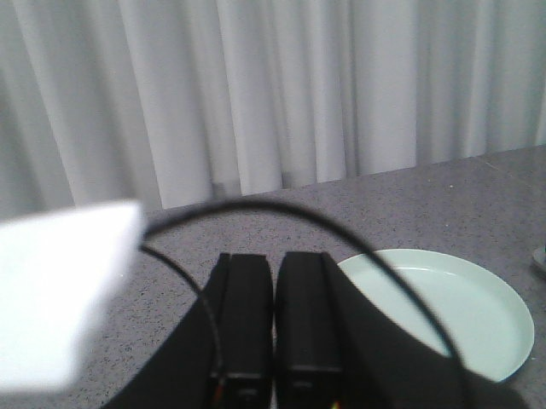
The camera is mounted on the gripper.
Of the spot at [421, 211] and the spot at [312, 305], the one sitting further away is the spot at [421, 211].
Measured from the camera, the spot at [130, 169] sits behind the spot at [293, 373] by 64.3 centimeters.
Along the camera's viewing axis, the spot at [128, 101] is 66.6 centimeters out.
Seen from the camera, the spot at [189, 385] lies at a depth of 6.3 centimeters.
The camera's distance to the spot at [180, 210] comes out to 67.9 centimeters.
